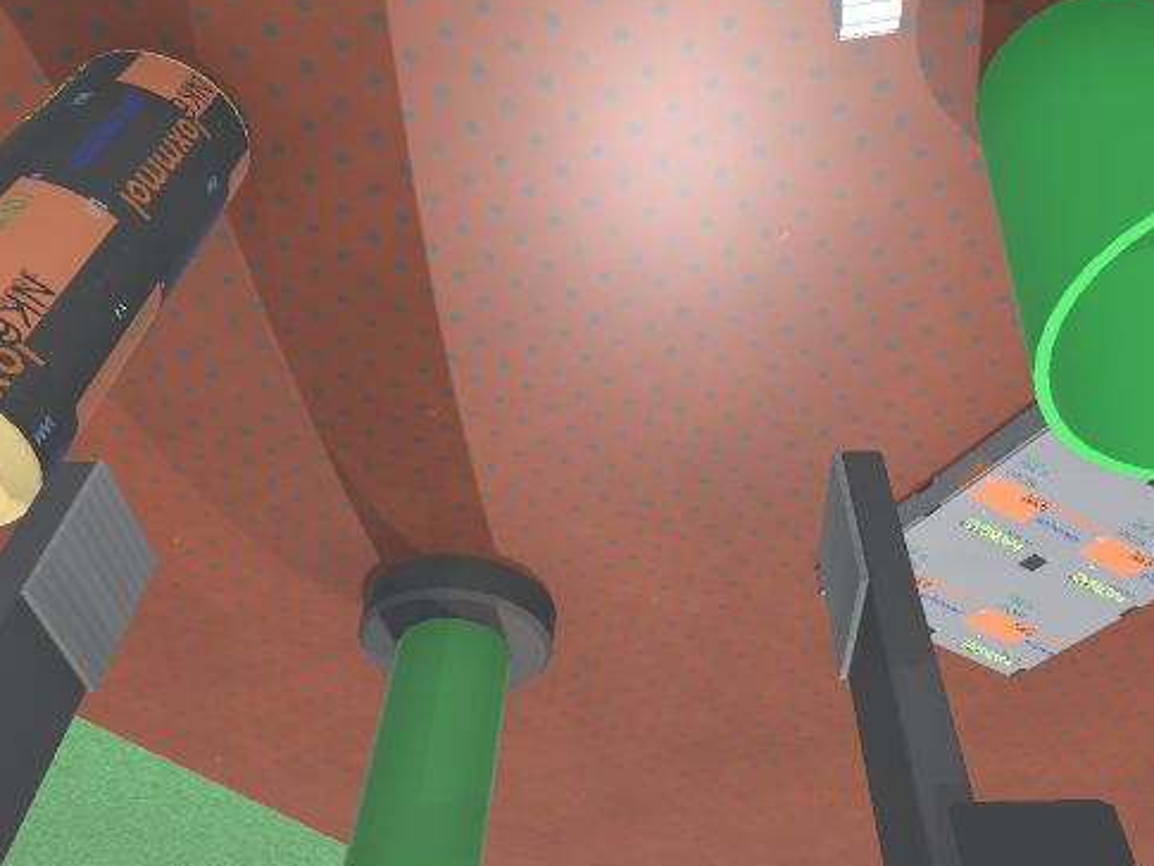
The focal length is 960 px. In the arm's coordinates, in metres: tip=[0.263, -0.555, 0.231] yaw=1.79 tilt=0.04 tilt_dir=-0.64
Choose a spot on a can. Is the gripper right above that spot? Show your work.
Can: pixel (96, 243)
Where the gripper would land: (573, 30)
Error right in the picture ≈ -0.105 m
Error up in the picture ≈ -0.016 m
Picture right, in the arm's axes = (cos(yaw), sin(yaw)) = (cos(1.79), sin(1.79)) = (-0.217, 0.976)
Picture up, in the arm's axes = (-sin(yaw), cos(yaw)) = (-0.976, -0.217)
Move = error right × picture right + error up × picture up = -0.105 × (-0.217, 0.976) + (-0.016) × (-0.976, -0.217) = (0.038, -0.099) m
Target = tip + move = (0.263, -0.555) + (0.038, -0.099) = (0.301, -0.654) m
Length of the move = √(0.038² + (-0.099)²) = 0.106 m
Lined up (within 0.02 m)? 0.106 ≥ 0.02, so no
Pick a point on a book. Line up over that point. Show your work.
Book: pixel (1074, 541)
Where the gripper would land: (573, 30)
Error right in the picture ≈ 0.195 m
Error up in the picture ≈ -0.218 m
Picture right, in the arm's axes = (cos(yaw), sin(yaw)) = (cos(1.79), sin(1.79)) = (-0.217, 0.976)
Picture up, in the arm's axes = (-sin(yaw), cos(yaw)) = (-0.976, -0.217)
Move = error right × picture right + error up × picture up = 0.195 × (-0.217, 0.976) + (-0.218) × (-0.976, -0.217) = (0.170, 0.238) m
Target = tip + move = (0.263, -0.555) + (0.170, 0.238) = (0.433, -0.317) m
Length of the move = √(0.170² + 0.238²) = 0.292 m
Lined up before moving (within 0.02 m)? 0.292 ≥ 0.02, so no
